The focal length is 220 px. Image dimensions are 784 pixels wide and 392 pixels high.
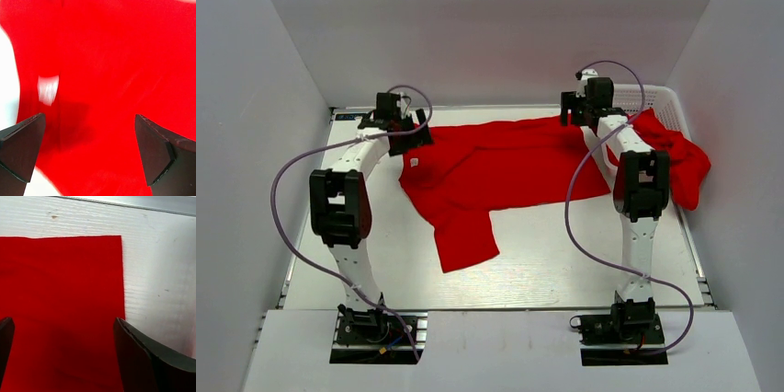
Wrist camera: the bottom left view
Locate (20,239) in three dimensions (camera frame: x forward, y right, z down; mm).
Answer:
(226, -83, -59)

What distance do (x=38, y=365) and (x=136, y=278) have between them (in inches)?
5.34

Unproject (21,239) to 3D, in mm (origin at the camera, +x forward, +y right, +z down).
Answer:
(227, -82, -59)

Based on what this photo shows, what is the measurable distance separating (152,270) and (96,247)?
0.063 meters

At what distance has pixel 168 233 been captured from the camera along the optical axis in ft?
0.779

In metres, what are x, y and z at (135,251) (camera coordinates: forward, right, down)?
(0.234, 0.039, -0.045)

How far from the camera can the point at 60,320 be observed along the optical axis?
221 millimetres

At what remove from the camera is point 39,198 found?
234mm

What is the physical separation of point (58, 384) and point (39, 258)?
0.431 ft

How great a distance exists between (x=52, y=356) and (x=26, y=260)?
0.104 m

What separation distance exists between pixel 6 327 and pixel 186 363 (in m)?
0.099

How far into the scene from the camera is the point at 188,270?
235mm

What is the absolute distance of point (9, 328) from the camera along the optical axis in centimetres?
13.3

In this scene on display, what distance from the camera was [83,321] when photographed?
8.76 inches

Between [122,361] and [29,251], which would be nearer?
[122,361]

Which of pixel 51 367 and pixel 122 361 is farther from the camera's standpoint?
pixel 51 367

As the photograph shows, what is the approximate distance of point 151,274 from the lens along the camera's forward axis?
0.764ft

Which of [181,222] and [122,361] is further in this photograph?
[181,222]

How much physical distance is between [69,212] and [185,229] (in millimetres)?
123

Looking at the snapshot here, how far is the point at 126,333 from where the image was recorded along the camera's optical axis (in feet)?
0.385

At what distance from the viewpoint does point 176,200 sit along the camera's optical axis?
24.5 cm
